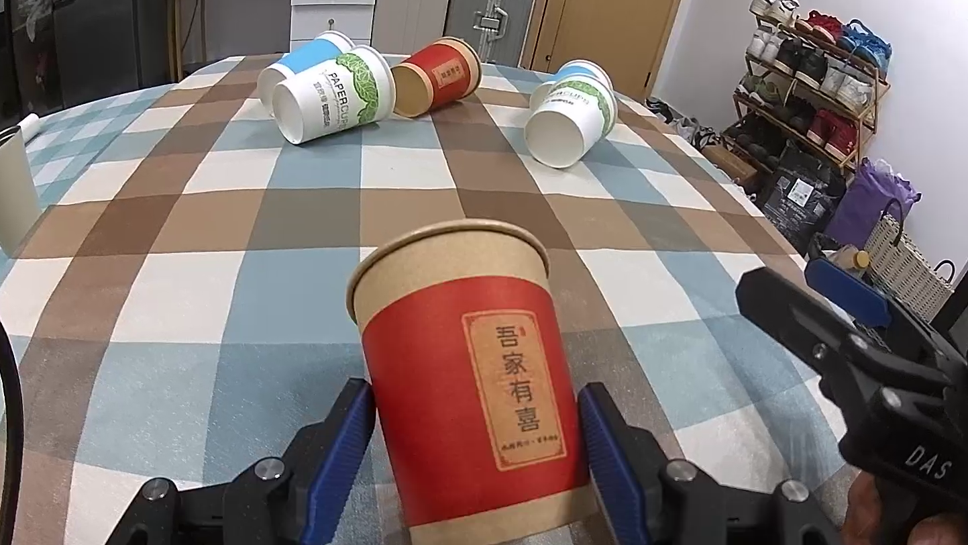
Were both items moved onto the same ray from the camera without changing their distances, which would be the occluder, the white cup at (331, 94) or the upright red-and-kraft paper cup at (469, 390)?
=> the upright red-and-kraft paper cup
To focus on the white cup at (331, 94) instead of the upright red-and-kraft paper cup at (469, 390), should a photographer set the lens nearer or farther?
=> farther
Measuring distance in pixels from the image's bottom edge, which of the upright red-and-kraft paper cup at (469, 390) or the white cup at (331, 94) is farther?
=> the white cup
